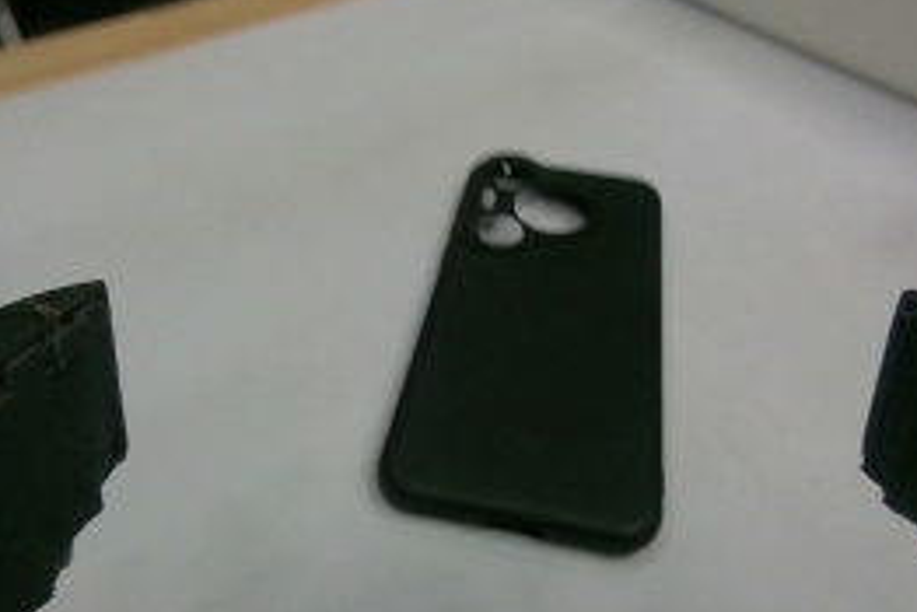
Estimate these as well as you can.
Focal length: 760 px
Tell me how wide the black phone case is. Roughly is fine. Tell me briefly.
Measured across, the black phone case comes to 7 centimetres.

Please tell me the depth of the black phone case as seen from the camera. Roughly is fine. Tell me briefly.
The black phone case has a depth from the camera of 21 centimetres.

